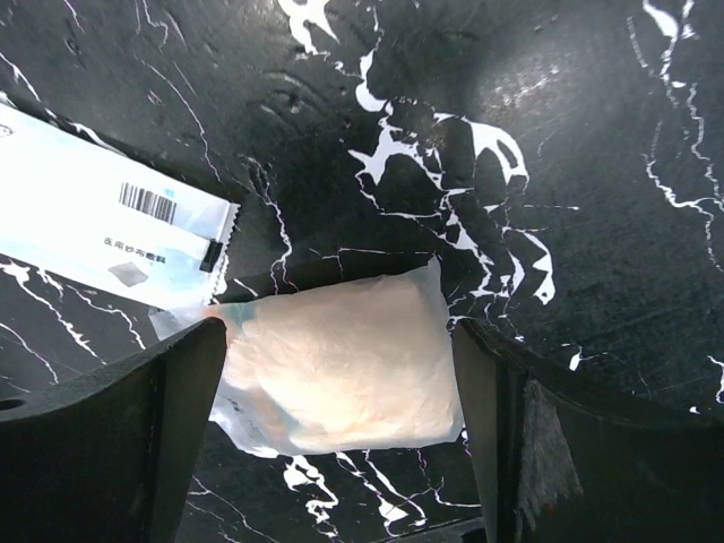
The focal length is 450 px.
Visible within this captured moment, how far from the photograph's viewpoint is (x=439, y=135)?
0.468 ft

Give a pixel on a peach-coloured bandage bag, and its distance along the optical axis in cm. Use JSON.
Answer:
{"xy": [338, 364], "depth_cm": 17.0}

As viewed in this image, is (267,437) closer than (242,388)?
No

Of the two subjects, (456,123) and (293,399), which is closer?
(456,123)

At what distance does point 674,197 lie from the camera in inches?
5.93

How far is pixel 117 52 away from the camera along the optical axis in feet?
0.44

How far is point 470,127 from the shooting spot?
0.14m

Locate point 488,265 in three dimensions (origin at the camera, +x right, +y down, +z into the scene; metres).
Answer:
(0.047, -0.004, 0.168)

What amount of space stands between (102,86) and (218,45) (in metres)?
0.04

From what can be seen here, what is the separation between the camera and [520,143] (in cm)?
14.3

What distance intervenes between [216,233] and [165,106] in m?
0.04

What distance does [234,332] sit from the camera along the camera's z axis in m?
0.17

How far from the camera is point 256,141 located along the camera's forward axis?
0.15 metres

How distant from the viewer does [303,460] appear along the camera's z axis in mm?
236

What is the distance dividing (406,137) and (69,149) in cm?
11.1

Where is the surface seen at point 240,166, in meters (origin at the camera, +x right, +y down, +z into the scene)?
(-0.042, -0.037, 0.151)

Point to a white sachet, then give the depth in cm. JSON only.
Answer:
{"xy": [103, 220], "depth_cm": 15.8}

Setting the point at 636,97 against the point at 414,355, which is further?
the point at 414,355

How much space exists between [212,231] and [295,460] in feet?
0.46
